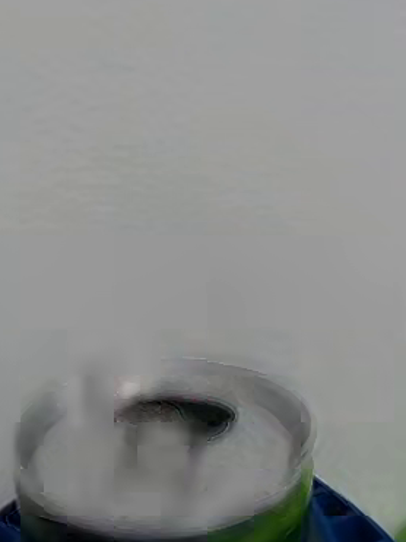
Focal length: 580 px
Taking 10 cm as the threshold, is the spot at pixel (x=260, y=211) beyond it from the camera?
yes
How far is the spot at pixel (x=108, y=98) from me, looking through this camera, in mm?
approximately 199 mm
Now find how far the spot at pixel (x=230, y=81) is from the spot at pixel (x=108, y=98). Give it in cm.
approximately 4.6 cm
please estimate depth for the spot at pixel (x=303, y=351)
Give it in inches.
approximately 9.8 in
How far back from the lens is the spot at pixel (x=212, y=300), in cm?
approximately 22.8 cm
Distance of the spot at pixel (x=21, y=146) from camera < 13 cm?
no
